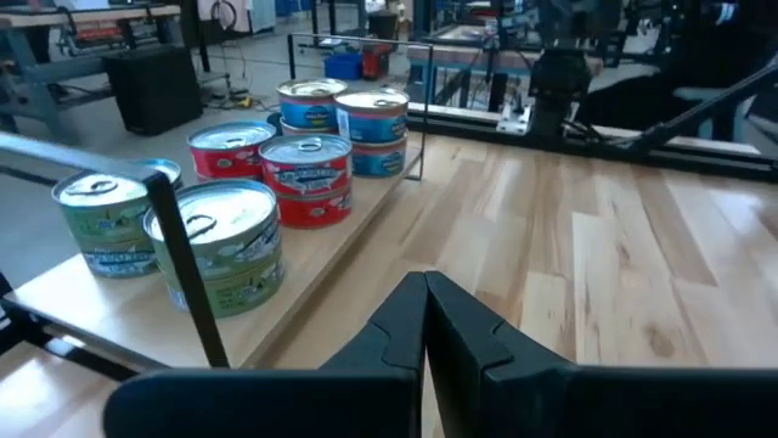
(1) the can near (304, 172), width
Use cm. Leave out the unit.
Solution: 7.5
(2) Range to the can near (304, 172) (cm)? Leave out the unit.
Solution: 33.6
